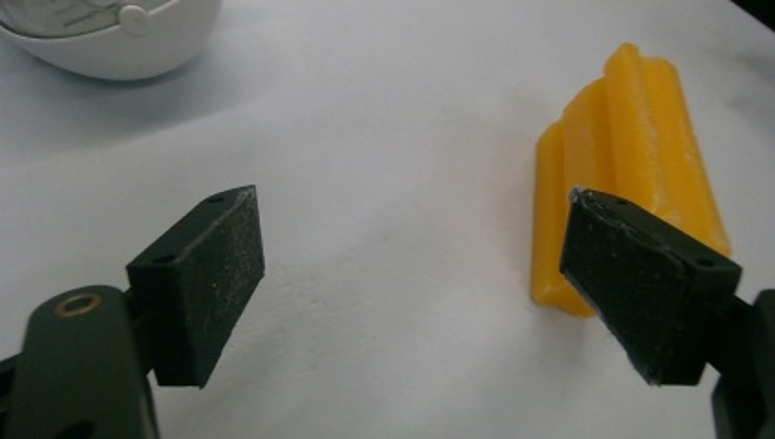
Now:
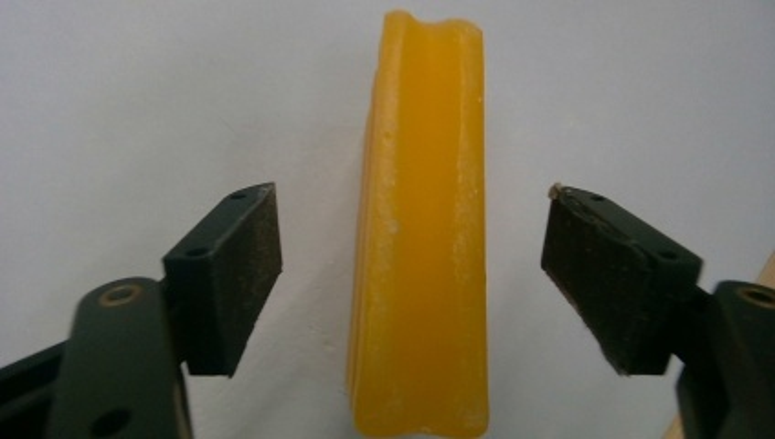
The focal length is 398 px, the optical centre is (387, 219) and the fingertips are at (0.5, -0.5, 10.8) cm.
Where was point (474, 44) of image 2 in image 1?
[672, 72]
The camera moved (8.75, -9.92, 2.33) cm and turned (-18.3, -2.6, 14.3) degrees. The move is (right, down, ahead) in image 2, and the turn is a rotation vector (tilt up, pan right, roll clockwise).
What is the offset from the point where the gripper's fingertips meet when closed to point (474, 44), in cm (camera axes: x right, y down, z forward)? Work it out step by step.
In image 1: (672, 72)
Lens distortion: small
Without the rotation = (672, 72) rotated by (18.3, 2.6, -14.3) degrees = (698, -204)
Parallax in y = -204 − 44 = -248 px
Pixels from centre = -204 − 219 = -423 px
Depth = (focal length × move down − pixels from centre × move ahead) / parallax = (398 × (-9.92) − (-423) × 2.33) / (-248) = (-3948.16 − (-985.59)) / (-248) = -2962.57 / (-248) = 11.9 cm
Right of the camera = (x − centre x) × depth / focal length = (474 − 387) × 11.9 / 398 = 2.6 cm
Down from the camera = (y − centre y) × depth / focal length = (44 − 219) × 11.9 / 398 = -5.2 cm
From the fingertips = (right, down, depth) − fingertips = (2.6, -5.2, 11.9) − (0.5, -0.5, 10.8) = (2.1, -4.7, 1.1) cm
Between the fingers? no
